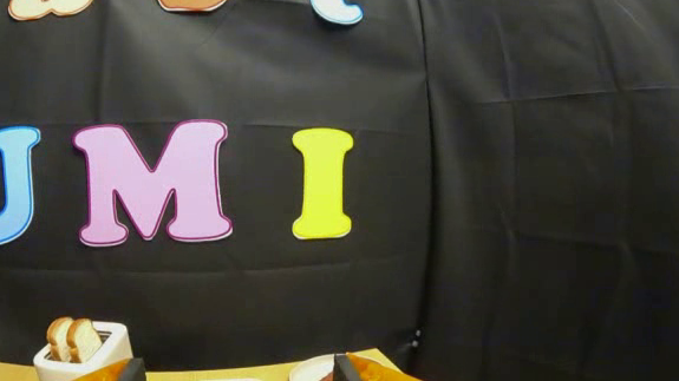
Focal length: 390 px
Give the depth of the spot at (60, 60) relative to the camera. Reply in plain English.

Approximately 0.675 m.

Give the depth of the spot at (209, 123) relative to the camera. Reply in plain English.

Approximately 0.844 m.

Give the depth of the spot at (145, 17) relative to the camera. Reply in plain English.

Approximately 0.776 m.

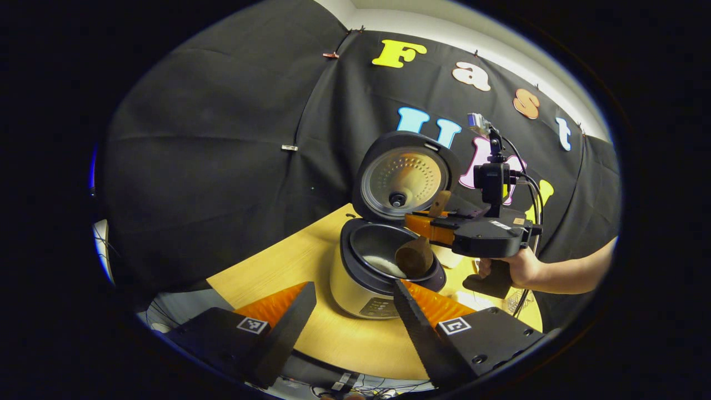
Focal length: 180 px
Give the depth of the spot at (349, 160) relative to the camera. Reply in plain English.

Approximately 0.891 m.

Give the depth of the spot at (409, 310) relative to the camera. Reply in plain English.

Approximately 0.095 m.

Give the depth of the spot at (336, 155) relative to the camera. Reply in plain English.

Approximately 0.905 m.

